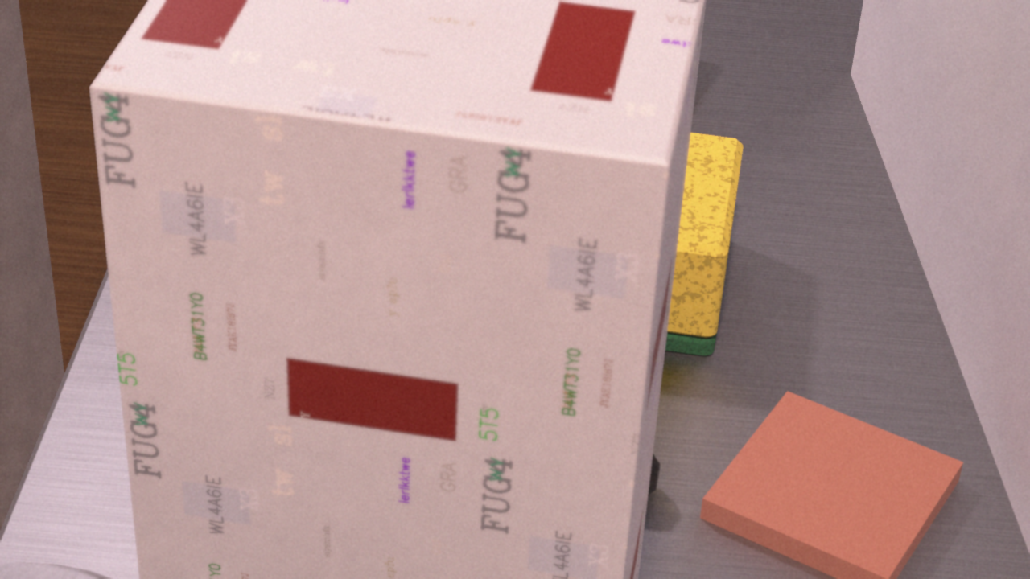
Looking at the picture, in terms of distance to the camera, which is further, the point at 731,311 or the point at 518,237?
the point at 731,311

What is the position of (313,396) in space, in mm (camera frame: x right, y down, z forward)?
(-38, 20, 375)

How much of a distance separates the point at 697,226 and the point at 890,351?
0.232 feet

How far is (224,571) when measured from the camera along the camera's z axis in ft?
1.339

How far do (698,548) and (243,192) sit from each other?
19.7 centimetres

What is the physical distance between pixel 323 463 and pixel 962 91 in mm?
257

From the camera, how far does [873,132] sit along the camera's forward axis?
0.659 metres

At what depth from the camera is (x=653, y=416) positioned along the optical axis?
1.405ft

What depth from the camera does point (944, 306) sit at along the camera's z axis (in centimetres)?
57.9

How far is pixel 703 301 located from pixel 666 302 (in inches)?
5.65

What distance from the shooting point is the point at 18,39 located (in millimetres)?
1120

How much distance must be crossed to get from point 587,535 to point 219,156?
104 mm

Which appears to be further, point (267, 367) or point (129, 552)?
point (129, 552)

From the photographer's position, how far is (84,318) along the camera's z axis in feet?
6.147

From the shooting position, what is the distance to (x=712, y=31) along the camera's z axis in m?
0.709

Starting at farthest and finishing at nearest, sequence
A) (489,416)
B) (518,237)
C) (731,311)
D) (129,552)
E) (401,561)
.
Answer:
(731,311) → (129,552) → (401,561) → (489,416) → (518,237)

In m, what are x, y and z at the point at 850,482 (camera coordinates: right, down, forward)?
(0.087, 0.050, 0.513)

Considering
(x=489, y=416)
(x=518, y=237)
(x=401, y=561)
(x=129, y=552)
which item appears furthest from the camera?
(x=129, y=552)

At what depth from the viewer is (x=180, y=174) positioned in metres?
0.349

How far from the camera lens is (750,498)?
19.92 inches

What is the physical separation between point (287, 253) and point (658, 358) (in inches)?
3.55

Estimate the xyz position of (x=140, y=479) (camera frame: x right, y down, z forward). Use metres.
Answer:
(-0.075, 0.038, 0.396)
